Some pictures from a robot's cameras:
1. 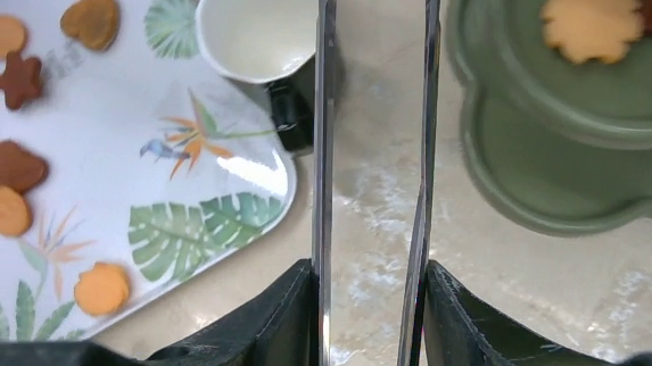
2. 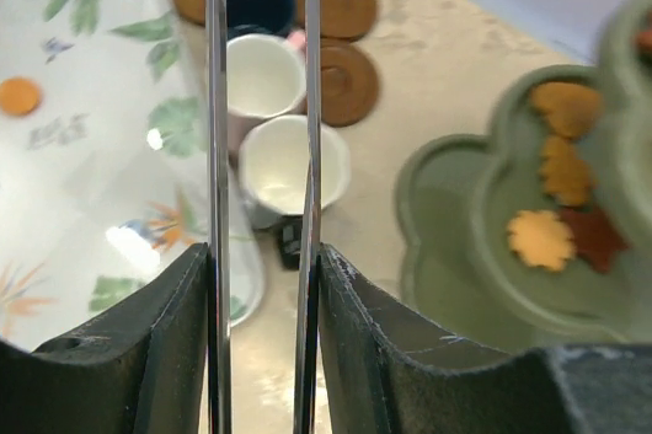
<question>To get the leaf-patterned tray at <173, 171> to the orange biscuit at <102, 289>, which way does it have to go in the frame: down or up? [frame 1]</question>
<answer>down</answer>
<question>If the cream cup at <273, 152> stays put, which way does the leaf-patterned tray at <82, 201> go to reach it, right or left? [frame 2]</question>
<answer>right</answer>
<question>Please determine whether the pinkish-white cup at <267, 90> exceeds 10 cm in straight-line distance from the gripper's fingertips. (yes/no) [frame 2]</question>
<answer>yes</answer>
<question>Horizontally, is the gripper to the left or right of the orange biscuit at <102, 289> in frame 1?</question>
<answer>right</answer>
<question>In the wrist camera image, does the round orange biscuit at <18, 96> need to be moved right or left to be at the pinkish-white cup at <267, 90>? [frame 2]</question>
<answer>right</answer>
